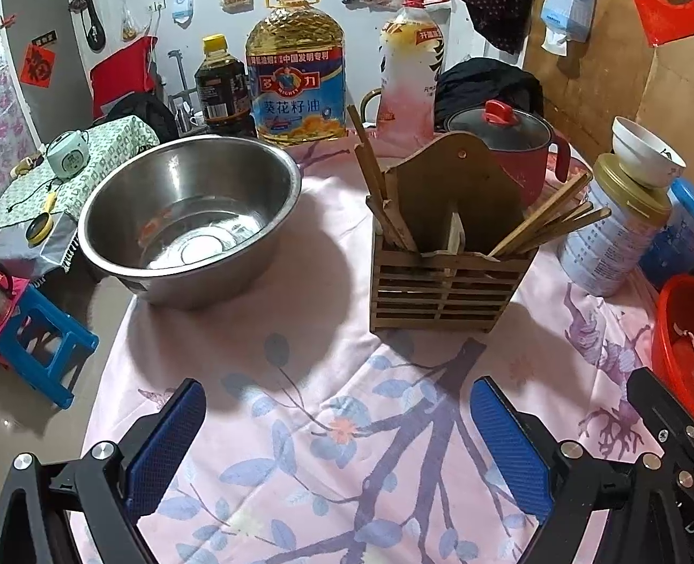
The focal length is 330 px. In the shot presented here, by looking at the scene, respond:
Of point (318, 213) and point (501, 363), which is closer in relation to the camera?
point (501, 363)

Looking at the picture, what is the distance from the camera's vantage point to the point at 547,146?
0.375 m

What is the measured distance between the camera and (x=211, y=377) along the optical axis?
0.313 metres

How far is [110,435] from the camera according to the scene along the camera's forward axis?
25.4 cm

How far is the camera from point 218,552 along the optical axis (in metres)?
0.199

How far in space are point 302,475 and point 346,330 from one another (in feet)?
0.522

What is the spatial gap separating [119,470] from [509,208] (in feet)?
1.092

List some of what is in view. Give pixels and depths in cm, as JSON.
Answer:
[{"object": "chopsticks", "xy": [549, 230], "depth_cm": 22.9}, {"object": "wooden holder", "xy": [445, 267], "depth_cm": 27.4}, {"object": "milk-powder tin", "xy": [611, 235], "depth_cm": 32.1}, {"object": "steel bowl", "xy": [189, 216], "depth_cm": 45.3}, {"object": "table", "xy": [316, 488], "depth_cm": 24.7}]

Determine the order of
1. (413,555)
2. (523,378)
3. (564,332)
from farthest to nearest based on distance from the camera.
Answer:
(564,332), (523,378), (413,555)

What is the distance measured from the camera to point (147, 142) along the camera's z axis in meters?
1.512

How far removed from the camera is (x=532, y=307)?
0.372 meters

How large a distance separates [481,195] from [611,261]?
0.246 meters

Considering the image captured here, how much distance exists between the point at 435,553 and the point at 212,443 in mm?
230

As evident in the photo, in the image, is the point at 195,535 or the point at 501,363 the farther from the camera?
the point at 501,363

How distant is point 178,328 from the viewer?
343mm

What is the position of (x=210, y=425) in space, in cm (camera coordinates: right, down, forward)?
(-13.3, 14.0, 28.1)

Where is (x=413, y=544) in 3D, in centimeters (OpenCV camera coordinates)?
(5.8, 22.3, 21.2)

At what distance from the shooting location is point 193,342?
0.336 m
